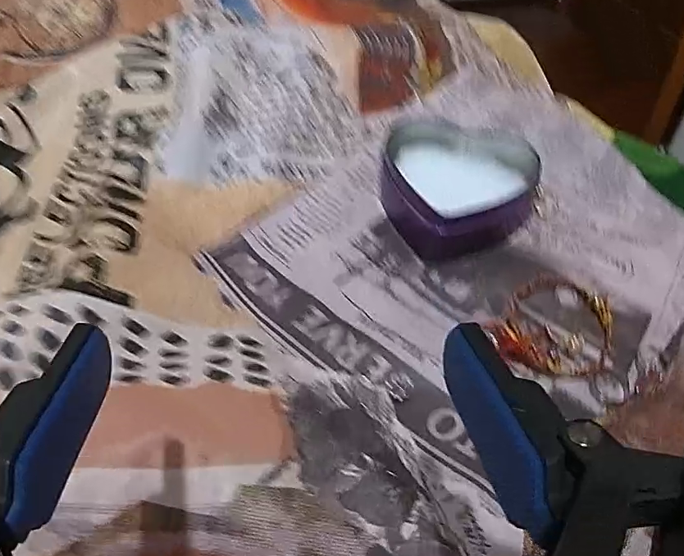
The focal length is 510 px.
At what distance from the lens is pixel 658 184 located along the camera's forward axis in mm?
332

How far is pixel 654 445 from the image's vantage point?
190mm

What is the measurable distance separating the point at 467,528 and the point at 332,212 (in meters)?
0.201

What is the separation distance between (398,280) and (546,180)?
0.462ft

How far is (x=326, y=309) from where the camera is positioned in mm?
252

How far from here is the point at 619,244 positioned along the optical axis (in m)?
0.272

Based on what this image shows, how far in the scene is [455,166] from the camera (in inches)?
11.99

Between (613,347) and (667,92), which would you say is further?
(667,92)

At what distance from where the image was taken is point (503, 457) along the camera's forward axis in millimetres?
88

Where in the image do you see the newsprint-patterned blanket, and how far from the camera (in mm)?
(111,161), 286 mm

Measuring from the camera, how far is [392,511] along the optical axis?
16.4 centimetres

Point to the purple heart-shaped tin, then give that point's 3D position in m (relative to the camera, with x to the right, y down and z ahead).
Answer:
[456, 185], at (0.069, -0.053, 0.292)

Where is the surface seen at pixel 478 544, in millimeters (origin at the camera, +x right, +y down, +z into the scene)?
(51, 96, 158)

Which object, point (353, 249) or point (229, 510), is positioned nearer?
point (229, 510)

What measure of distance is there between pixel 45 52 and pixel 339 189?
1.241ft

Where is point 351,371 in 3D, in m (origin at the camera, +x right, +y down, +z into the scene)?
(0.005, 0.043, 0.227)

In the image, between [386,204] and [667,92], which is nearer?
[386,204]

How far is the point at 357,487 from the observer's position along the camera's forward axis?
6.68 inches

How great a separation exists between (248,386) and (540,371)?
0.433 ft
